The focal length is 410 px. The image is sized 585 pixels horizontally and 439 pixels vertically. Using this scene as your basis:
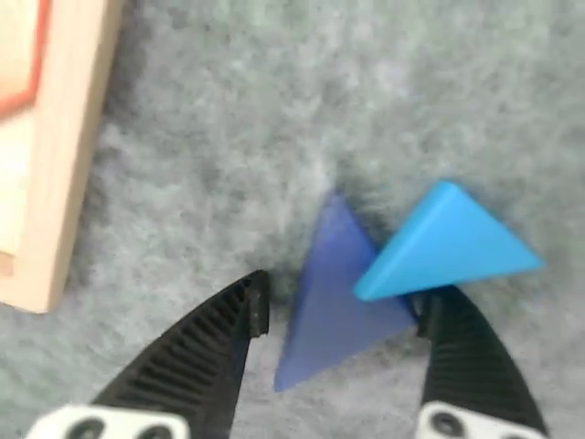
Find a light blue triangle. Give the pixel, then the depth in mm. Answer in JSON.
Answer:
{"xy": [443, 241], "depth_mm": 96}

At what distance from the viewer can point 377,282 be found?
10.2 centimetres

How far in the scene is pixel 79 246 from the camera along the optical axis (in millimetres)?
114

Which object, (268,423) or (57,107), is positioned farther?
(268,423)

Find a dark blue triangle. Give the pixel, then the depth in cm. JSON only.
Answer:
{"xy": [321, 328], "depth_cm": 11.4}

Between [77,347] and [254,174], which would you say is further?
[77,347]

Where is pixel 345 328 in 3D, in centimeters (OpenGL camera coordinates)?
(1.2, -3.0, -11.4)

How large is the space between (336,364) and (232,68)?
84 mm

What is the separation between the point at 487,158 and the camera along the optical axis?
96mm

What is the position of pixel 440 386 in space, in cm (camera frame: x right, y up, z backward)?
(2.8, -3.3, -8.3)

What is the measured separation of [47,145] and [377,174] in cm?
7.5

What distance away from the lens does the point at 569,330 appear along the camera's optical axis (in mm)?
119

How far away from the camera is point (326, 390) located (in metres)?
0.137

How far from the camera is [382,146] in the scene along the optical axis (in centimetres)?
9.6

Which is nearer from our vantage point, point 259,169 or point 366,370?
point 259,169

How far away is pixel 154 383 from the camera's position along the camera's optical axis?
3.25 inches

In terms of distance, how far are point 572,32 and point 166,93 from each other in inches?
3.38

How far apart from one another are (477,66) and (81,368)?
146 millimetres

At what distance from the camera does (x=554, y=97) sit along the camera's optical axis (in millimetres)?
89
